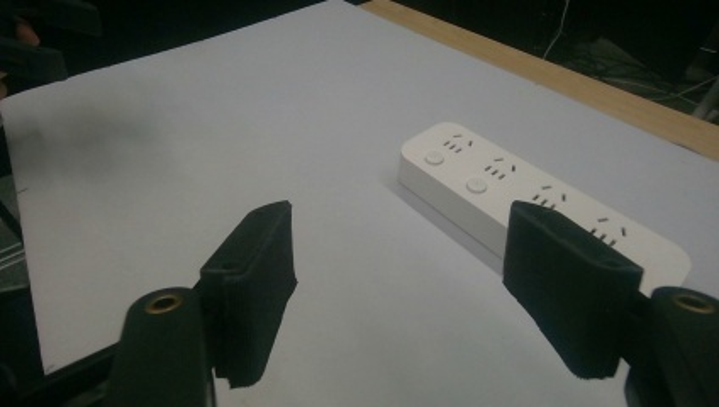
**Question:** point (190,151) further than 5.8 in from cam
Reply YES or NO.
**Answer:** YES

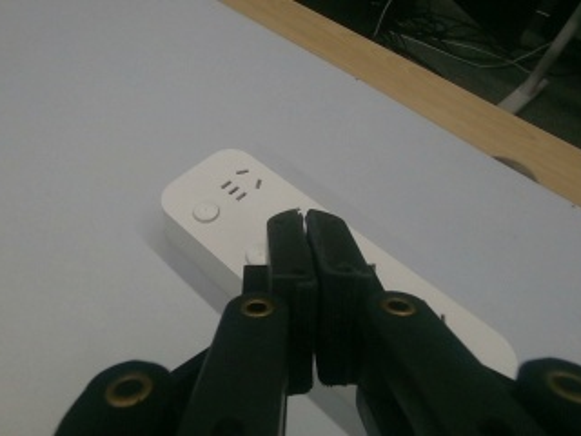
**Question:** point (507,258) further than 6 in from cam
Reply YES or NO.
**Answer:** YES

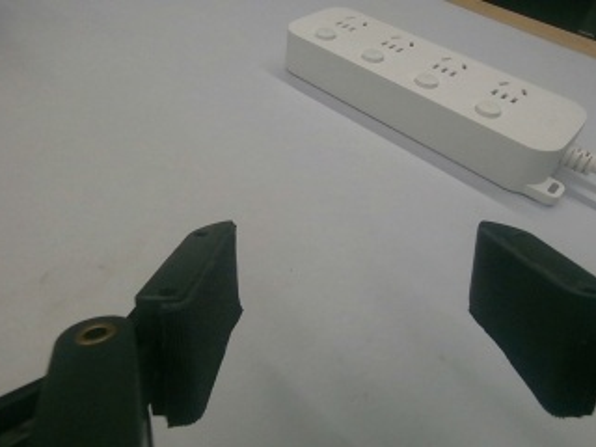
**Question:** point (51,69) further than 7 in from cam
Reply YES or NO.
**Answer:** YES

